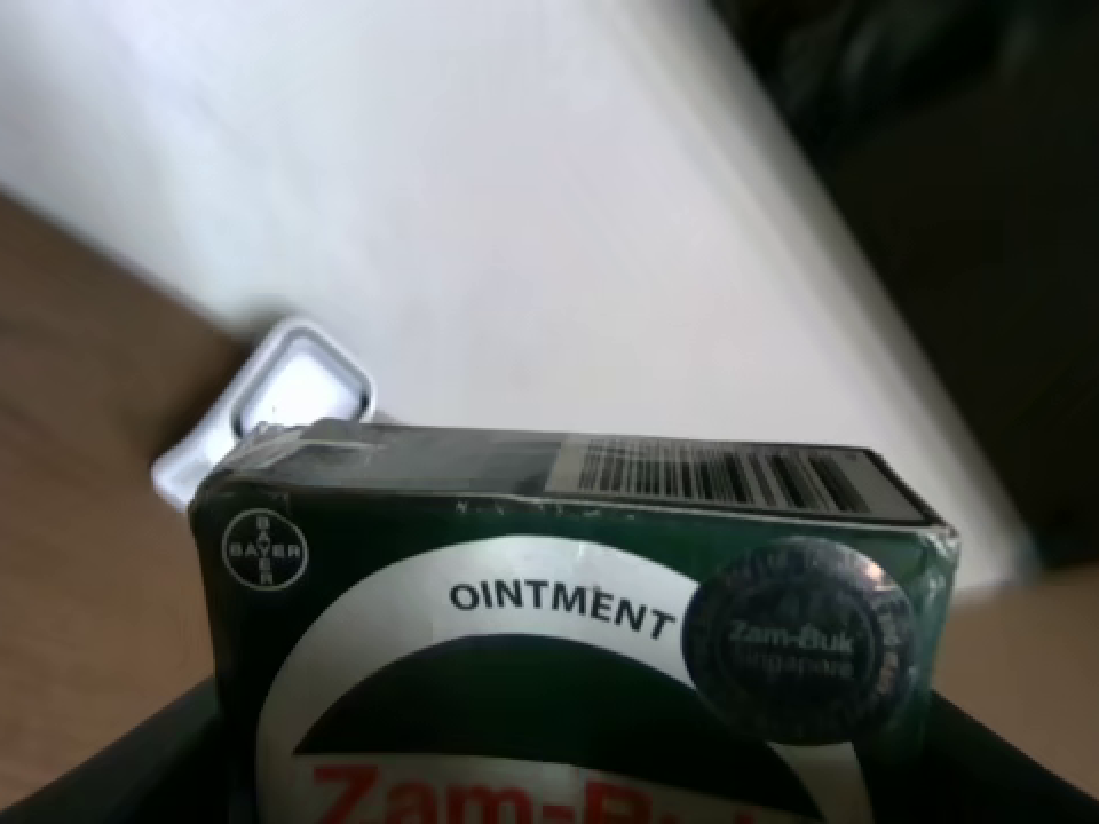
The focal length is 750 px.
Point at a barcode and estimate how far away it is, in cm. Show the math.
Location: (754, 477)
Edge pixels: (554, 462), (897, 486)
Size in pixels = √((897 − 554)² + (486 − 462)²) = 344 px
Physical size ≈ 3.3 cm
Distance from the camera = focal length × physical size ÷ size in pixels = 750 × 3.3 ÷ 344 = 7.2 cm
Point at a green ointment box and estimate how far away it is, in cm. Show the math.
Location: (559, 628)
Edge pixels: (210, 619), (941, 625)
Size in pixels = √((941 − 210)² + (625 − 619)²) = 731 px
Physical size ≈ 6.6 cm
Distance from the camera = focal length × physical size ÷ size in pixels = 750 × 6.6 ÷ 731 = 6.8 cm
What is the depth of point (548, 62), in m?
0.372
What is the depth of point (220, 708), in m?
0.073
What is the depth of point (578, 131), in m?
0.404
